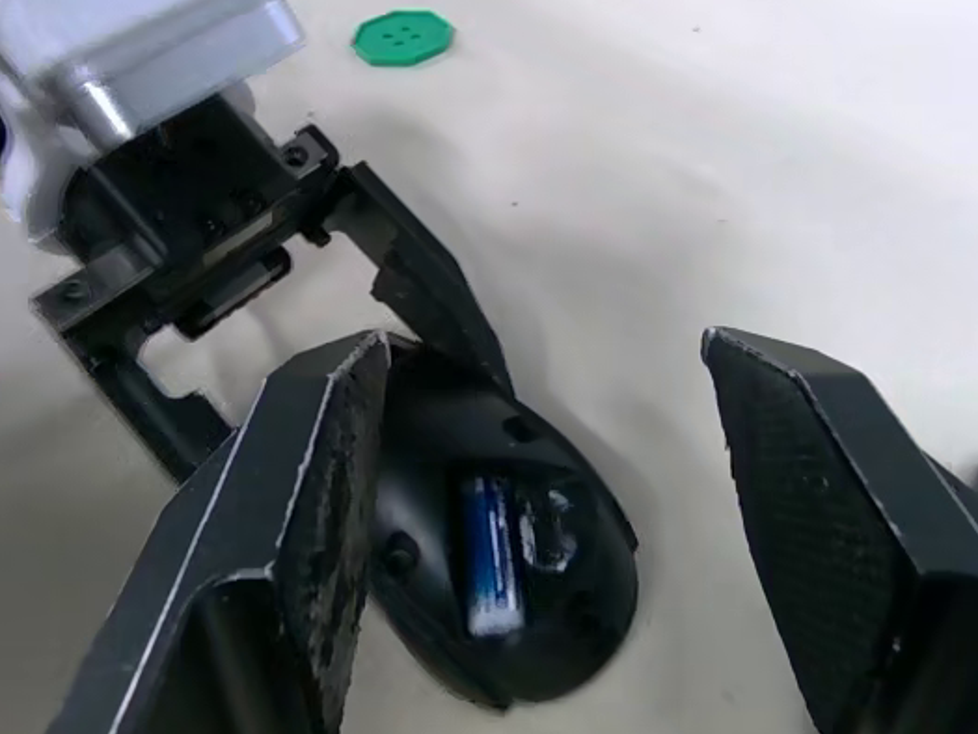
(1) How far does the blue battery extend at its longest? Give it in meters.
Solution: About 0.034 meters.
(2) In the real world, how wide is the blue battery? Give it in meters.
Solution: About 0.011 meters.
(3) The blue battery is how far from the camera? Give it in meters.
Solution: About 0.157 meters.
